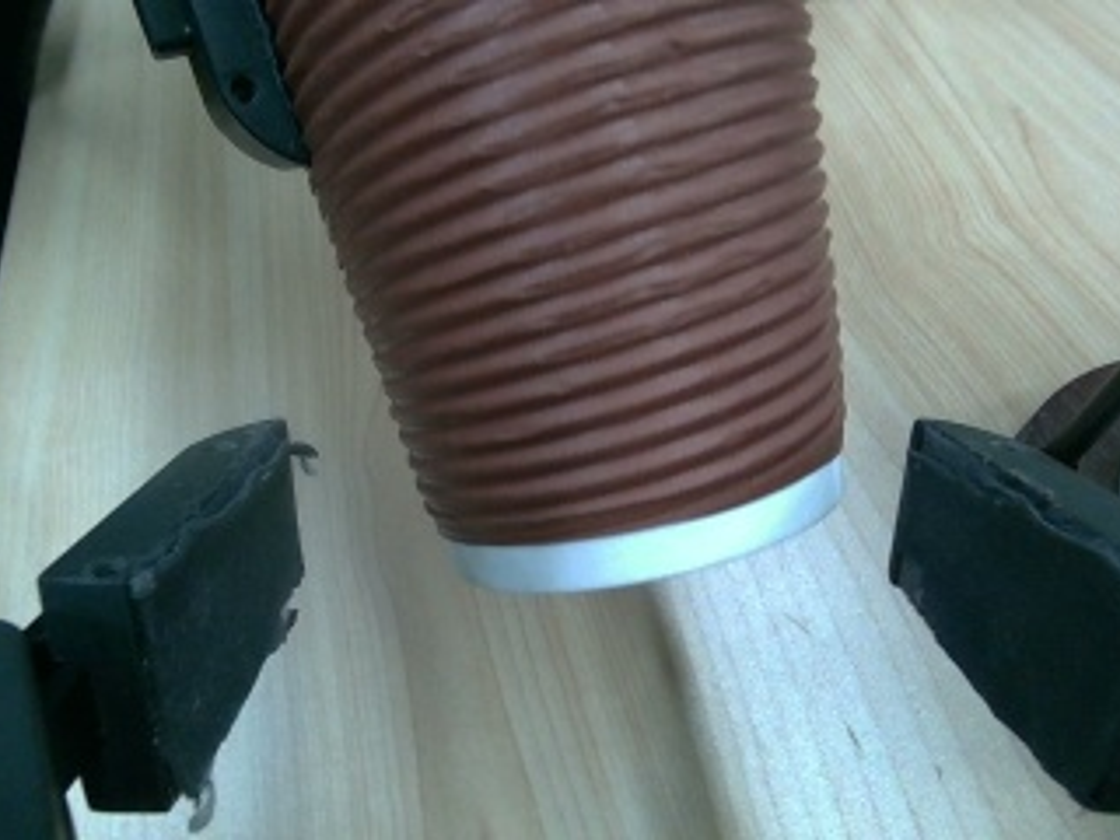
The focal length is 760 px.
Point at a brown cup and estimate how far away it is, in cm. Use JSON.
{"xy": [568, 180], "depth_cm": 8.2}
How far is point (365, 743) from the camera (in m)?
0.169
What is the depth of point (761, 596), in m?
0.179
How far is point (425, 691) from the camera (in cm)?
17.4
